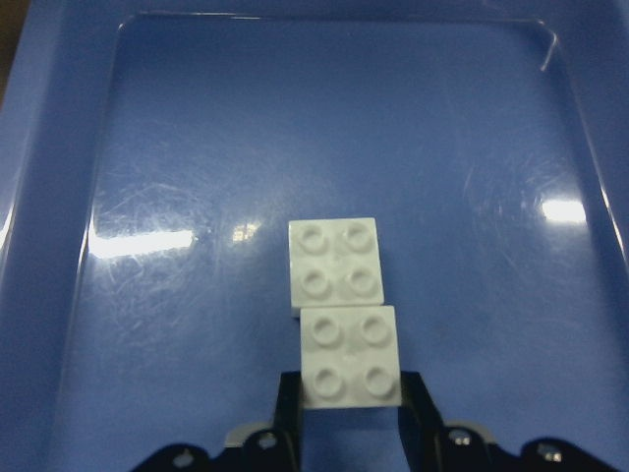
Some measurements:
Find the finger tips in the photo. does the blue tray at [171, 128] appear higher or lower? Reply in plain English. The blue tray at [171, 128] is higher in the photo.
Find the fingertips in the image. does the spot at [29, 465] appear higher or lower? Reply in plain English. In the image, the spot at [29, 465] appears lower than the fingertips.
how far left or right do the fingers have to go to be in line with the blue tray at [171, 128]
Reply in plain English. To line the gripper up with the blue tray at [171, 128], it needs to move 75 millimeters left.
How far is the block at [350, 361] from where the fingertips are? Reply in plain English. The separation between the fingertips and the block at [350, 361] measures 22 millimeters.
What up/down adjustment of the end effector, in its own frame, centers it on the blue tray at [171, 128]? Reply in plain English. For the arm to point straight at the blue tray at [171, 128], its up/down shift in the gripper's own frame is 100 millimeters up.
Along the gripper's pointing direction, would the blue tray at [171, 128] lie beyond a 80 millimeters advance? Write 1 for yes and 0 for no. 0
